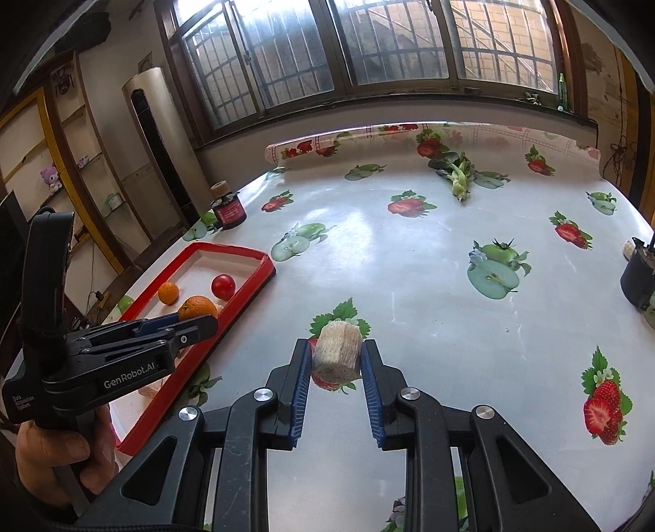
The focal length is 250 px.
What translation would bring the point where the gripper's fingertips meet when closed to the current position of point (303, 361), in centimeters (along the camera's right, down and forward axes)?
(-1.4, -0.3, -2.7)

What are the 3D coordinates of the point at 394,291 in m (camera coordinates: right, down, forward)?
(0.061, 0.010, 0.251)

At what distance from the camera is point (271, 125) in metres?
1.40

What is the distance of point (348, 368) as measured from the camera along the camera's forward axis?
0.12 meters

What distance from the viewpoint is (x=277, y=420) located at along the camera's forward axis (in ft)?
0.23

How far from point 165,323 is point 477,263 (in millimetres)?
317

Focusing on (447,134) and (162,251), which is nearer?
(447,134)

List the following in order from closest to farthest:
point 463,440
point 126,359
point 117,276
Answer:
point 463,440 → point 126,359 → point 117,276

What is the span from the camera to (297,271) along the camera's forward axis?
314 millimetres

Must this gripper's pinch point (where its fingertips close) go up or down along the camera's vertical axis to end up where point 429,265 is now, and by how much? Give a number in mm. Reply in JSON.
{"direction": "up", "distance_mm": 55}

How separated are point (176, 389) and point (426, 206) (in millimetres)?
403

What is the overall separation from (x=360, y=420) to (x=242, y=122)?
81.53 inches

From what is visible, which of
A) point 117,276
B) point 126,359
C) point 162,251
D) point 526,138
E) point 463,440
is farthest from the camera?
point 117,276

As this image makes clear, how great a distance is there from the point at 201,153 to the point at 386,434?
2396mm

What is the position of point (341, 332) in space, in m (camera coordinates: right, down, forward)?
(0.004, 0.027, 0.132)

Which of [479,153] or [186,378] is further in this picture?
[479,153]

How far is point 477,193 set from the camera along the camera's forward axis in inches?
13.85

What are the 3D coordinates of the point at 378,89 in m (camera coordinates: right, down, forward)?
(0.246, -1.071, 1.085)

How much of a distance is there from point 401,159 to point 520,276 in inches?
16.19

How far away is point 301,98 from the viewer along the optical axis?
1321mm

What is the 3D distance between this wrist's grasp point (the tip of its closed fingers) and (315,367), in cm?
1.4

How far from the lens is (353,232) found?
347 millimetres

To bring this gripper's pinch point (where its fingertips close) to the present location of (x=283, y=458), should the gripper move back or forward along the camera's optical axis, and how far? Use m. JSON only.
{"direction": "forward", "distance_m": 0.027}

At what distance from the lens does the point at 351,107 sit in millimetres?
1132

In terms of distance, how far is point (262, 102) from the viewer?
1.42m

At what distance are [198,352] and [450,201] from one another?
0.40 metres

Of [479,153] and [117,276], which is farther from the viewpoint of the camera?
[117,276]
